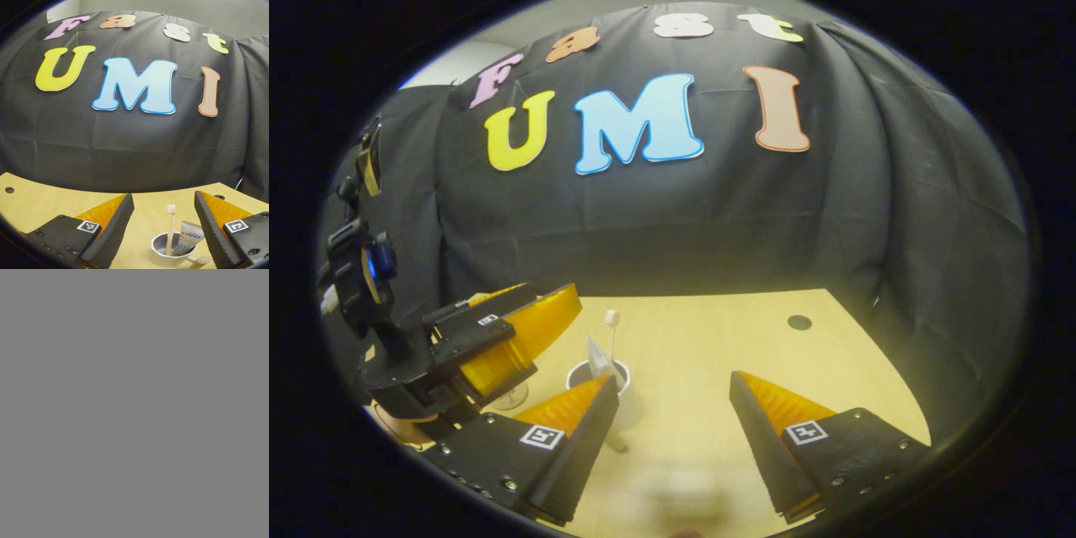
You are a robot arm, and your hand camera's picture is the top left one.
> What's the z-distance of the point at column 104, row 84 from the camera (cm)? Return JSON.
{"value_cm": 60.9}
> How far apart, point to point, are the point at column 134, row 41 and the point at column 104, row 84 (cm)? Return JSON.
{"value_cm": 36.5}
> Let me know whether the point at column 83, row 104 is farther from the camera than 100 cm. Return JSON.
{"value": false}
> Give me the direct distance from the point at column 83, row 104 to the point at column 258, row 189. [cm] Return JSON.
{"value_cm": 132.4}
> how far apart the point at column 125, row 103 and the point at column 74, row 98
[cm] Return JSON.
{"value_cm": 27.2}
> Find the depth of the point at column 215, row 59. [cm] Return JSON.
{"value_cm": 68.4}
